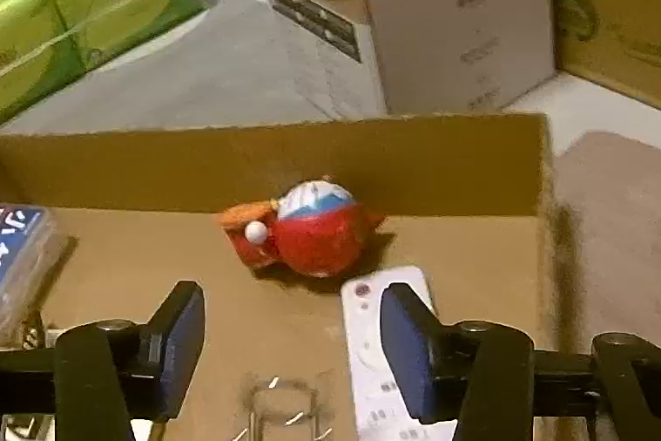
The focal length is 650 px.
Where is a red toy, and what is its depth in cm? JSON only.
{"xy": [315, 228], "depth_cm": 28.9}
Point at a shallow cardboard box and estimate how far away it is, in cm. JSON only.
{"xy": [460, 189], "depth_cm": 31.2}
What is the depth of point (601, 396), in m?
0.074
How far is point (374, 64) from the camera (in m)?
0.330
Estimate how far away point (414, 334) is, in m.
0.101
